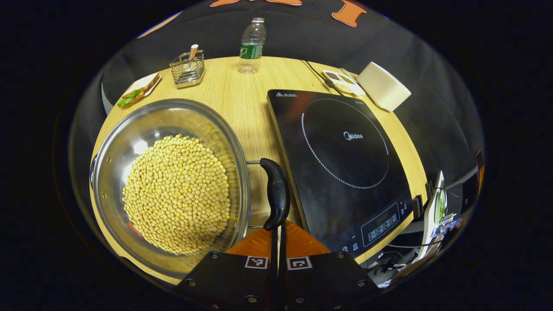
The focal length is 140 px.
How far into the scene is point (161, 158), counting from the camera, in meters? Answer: About 0.160 meters
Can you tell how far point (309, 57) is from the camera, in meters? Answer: About 0.447 meters
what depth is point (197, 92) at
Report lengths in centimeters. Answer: About 25.8 centimeters
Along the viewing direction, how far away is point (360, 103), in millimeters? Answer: About 256 millimeters
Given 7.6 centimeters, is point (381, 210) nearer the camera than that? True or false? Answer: False
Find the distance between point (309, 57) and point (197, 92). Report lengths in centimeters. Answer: About 50.6 centimeters
